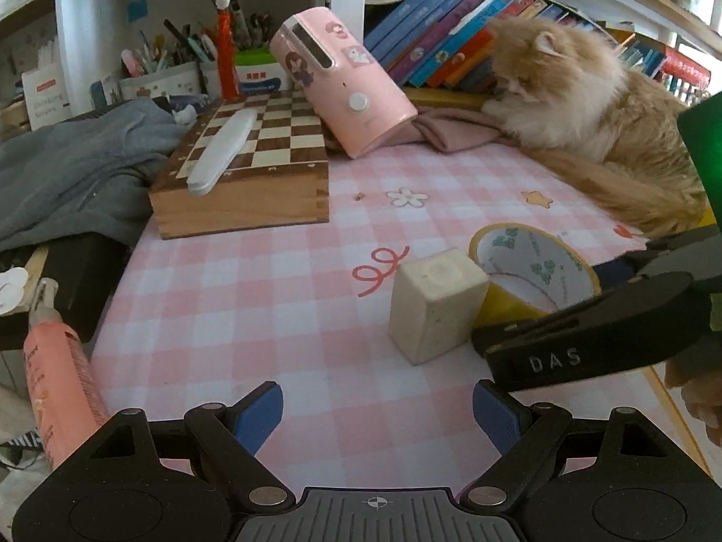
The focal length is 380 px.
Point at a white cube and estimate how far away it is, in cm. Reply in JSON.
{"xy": [435, 311], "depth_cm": 17.5}
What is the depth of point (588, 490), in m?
0.06
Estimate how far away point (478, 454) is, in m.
0.17
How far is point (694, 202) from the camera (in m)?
0.30
